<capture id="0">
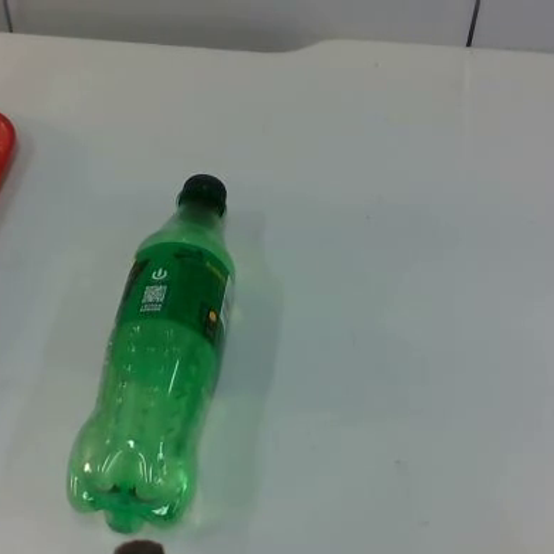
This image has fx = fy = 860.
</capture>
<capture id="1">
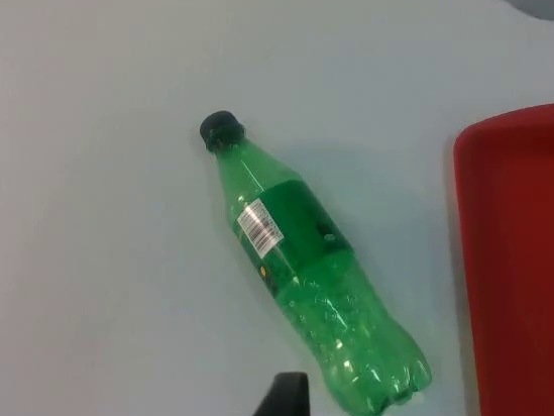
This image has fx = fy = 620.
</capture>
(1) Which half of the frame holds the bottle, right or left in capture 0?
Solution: left
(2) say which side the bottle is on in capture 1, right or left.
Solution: right
